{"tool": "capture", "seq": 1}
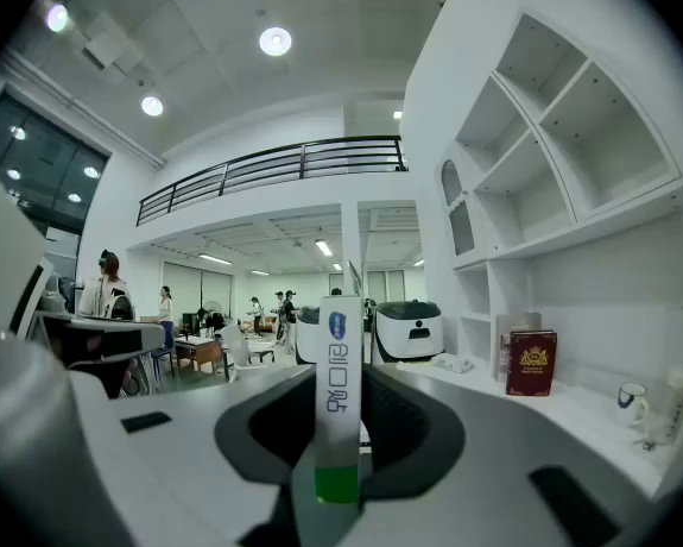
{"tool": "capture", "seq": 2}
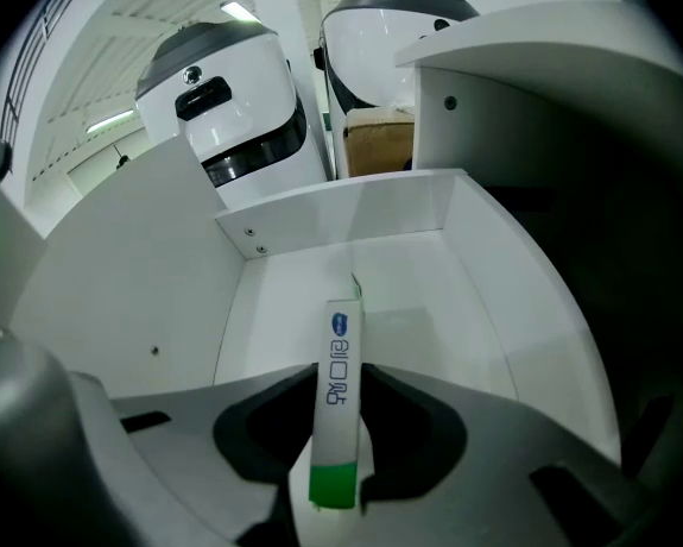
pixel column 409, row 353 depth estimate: 0.16 m
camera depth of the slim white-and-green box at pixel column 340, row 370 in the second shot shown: 0.09 m
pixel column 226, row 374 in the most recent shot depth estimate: 0.17 m
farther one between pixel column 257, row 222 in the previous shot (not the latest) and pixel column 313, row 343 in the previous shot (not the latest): pixel column 257, row 222 in the previous shot (not the latest)
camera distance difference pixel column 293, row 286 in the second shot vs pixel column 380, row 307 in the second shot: 0.03 m
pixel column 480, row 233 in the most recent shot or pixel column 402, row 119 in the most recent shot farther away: pixel column 402, row 119 in the most recent shot
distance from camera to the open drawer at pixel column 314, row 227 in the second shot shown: 0.22 m
